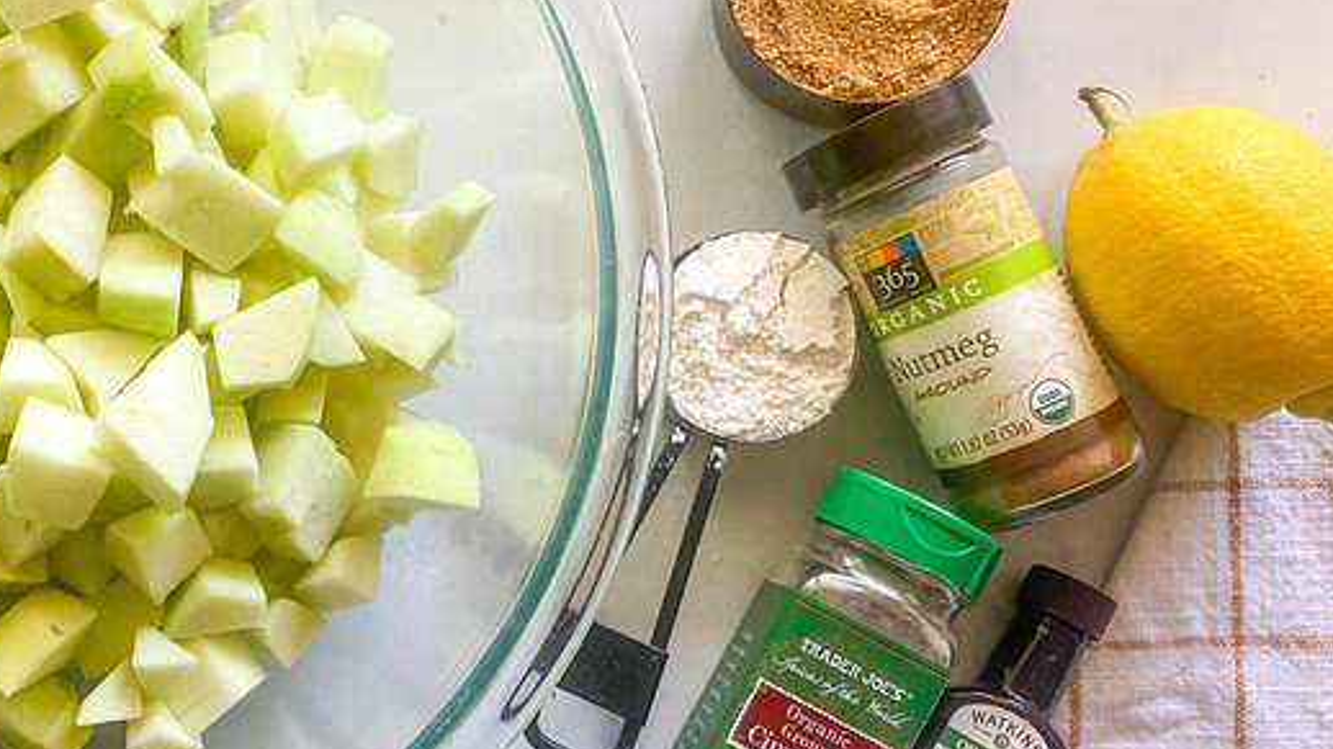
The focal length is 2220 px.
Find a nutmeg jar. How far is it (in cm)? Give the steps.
Position in the image: (971, 307)
Edges: (873, 117), (1064, 508)
Apparent span = √((1064 − 873)² + (508 − 117)²) = 435 px
True span ≈ 9.1 cm
Depth = focal length × true span ÷ apparent span = 2220 × 9.1 ÷ 435 = 46.4 cm
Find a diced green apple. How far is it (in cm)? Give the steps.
Position in the image: (160, 423)
Edges: (145, 492), (183, 333)
Apparent span = √((183 − 145)² + (492 − 333)²) = 163 px
True span ≈ 2.9 cm
Depth = focal length × true span ÷ apparent span = 2220 × 2.9 ÷ 163 = 39.5 cm
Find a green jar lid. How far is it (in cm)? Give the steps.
Position in the image: (909, 528)
Edges: (827, 490), (994, 570)
Apparent span = √((994 − 827)² + (570 − 490)²) = 185 px
True span ≈ 3.8 cm
Depth = focal length × true span ÷ apparent span = 2220 × 3.8 ÷ 185 = 45.6 cm
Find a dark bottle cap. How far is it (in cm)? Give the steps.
Position in the image: (886, 140)
Edges: (788, 186), (979, 96)
Apparent span = √((979 − 788)² + (186 − 96)²) = 211 px
True span ≈ 4.4 cm
Depth = focal length × true span ÷ apparent span = 2220 × 4.4 ÷ 211 = 46.3 cm
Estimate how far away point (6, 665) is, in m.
0.40
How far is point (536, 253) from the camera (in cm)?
45.4
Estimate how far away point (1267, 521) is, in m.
0.49
